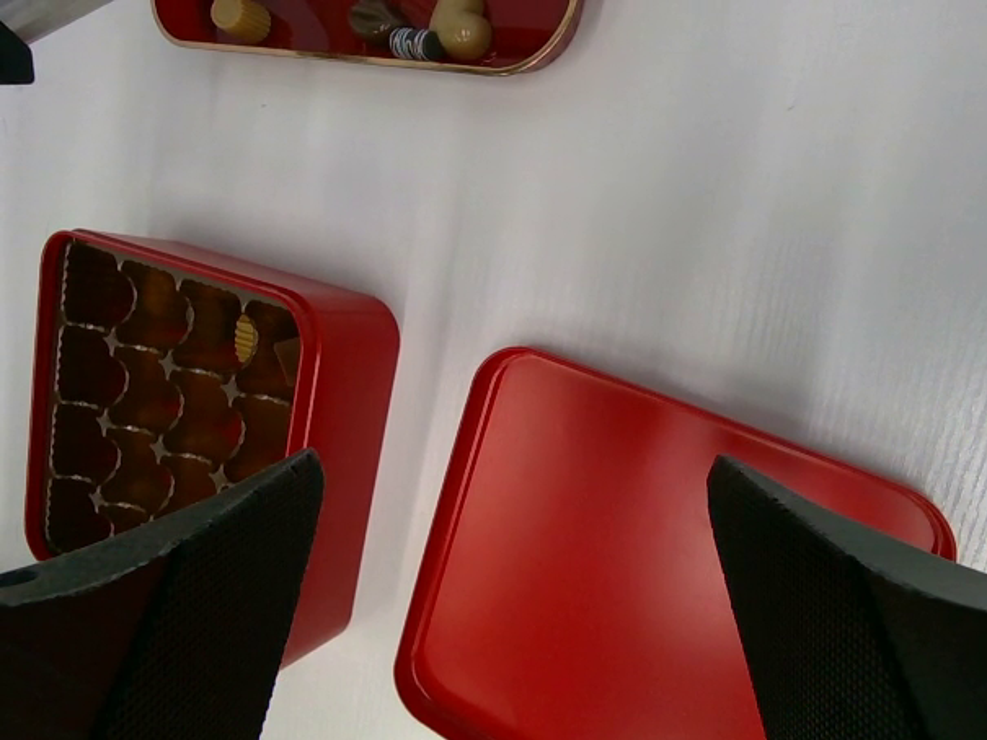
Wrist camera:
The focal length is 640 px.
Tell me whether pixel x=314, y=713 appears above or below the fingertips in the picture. Below
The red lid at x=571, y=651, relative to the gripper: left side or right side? Right
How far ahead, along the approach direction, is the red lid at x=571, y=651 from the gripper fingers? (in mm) 7 mm
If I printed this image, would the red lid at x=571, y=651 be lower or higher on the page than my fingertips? Lower
